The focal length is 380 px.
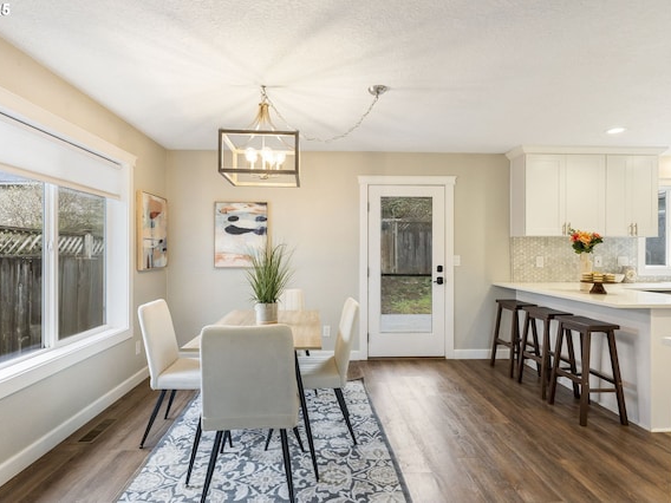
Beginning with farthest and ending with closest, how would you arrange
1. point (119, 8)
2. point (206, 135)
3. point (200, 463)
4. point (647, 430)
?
1. point (206, 135)
2. point (647, 430)
3. point (200, 463)
4. point (119, 8)

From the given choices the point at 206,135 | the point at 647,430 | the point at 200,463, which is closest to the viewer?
the point at 200,463

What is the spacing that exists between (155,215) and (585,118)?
401 centimetres

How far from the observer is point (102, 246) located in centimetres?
326

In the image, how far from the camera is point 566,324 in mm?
2949

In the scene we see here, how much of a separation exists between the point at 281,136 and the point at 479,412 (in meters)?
2.45

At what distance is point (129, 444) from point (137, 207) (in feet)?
6.60

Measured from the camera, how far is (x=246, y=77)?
2449 millimetres

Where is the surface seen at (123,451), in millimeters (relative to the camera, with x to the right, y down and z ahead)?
(-1294, 1222, 2314)

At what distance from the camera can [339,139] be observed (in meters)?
3.84

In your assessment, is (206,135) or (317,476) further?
(206,135)

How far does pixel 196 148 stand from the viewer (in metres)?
4.14

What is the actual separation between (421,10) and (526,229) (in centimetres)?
295

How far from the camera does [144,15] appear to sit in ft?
5.93

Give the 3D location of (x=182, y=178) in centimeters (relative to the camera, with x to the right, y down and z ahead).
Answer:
(-170, -81, 421)

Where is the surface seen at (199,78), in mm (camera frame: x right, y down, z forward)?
(-885, -1123, 2462)

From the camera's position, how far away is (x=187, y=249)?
4.20 m

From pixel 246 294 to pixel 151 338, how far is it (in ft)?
6.29

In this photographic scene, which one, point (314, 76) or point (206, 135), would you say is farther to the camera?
point (206, 135)

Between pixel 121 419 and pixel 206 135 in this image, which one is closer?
pixel 121 419

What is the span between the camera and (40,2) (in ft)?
5.67

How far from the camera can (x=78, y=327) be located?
2912 mm

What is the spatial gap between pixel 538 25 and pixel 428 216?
2.54 metres
